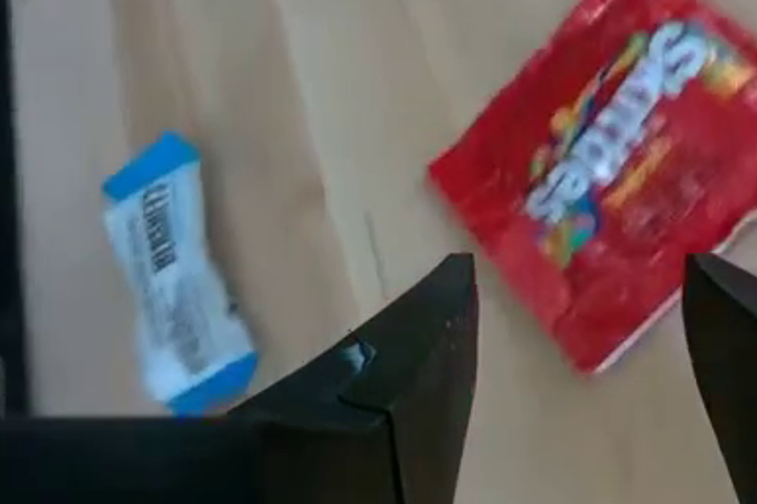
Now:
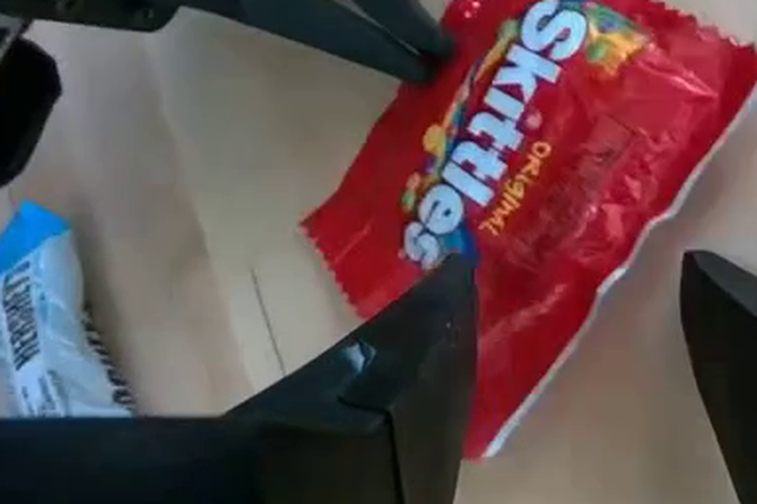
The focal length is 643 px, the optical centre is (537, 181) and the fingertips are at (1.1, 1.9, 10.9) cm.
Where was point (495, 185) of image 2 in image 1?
[620, 168]
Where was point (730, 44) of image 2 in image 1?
out of view
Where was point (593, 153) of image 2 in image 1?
[704, 157]
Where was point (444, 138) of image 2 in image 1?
[573, 122]
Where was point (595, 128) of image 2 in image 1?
[707, 138]
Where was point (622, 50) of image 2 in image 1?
[735, 79]
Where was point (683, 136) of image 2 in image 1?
out of view
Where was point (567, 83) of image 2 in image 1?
[687, 97]
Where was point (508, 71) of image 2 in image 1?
[637, 77]
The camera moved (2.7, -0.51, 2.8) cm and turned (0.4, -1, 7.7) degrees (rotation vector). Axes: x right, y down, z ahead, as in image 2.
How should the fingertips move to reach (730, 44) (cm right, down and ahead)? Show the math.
Match in image 1: out of view, so can't triangulate
Depth: about 11.4 cm
Right of the camera = (x - centre x) * depth / focal length = (730 - 537) * 11.4 / 643 = 3.4 cm
Down from the camera = (y - centre y) * depth / focal length = (44 - 181) * 11.4 / 643 = -2.4 cm
Offset = (right, down, depth) - fingertips = (3.4, -2.4, 11.4) - (1.1, 1.9, 10.9) = (2.3, -4.3, 0.5) cm
Is that point where the fingertips would close? no
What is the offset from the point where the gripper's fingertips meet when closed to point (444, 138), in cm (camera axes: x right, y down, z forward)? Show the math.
Match in image 1: (573, 122)
Lens distortion: small
Without the rotation = (573, 122) rotated by (-0.4, 1, -7.7) degrees = (576, 121)
Disparity in x = 576 - 444 = 132 px
Pixels from centre = 576 - 537 = 39 px
Depth = (focal length * move right - pixels from centre * move ahead) / disparity = (643 * 2.7 - 39 * 2.8) / 132 = (1736.1 - 109.2) / 132 = 1626.9 / 132 = 12.3 cm
Right of the camera = (x - centre x) * depth / focal length = (444 - 537) * 12.3 / 643 = -1.8 cm
Down from the camera = (y - centre y) * depth / focal length = (138 - 181) * 12.3 / 643 = -0.8 cm
Offset = (right, down, depth) - fingertips = (-1.8, -0.8, 12.3) - (1.1, 1.9, 10.9) = (-2.9, -2.7, 1.4) cm
Is that point where the fingertips would close? no
